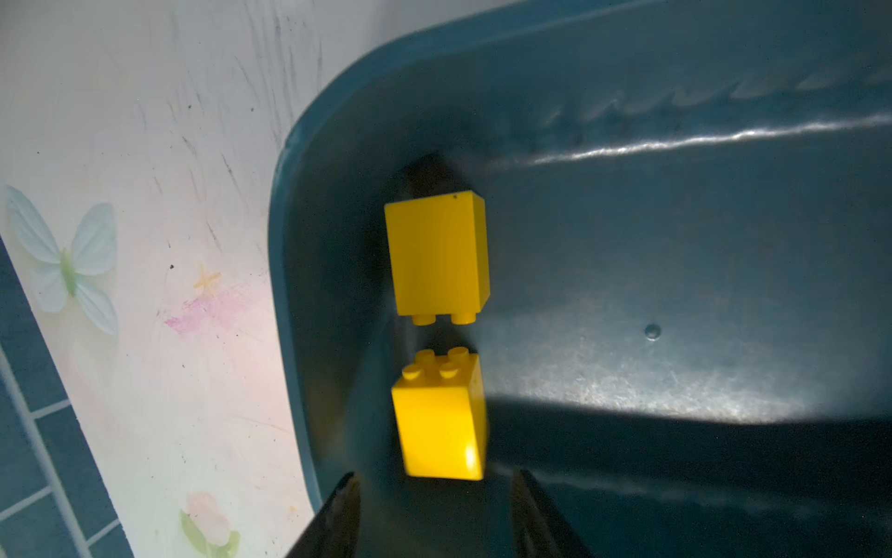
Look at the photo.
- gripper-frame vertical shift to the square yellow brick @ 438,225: up 6.0 centimeters
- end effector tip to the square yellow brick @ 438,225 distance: 7.6 centimeters
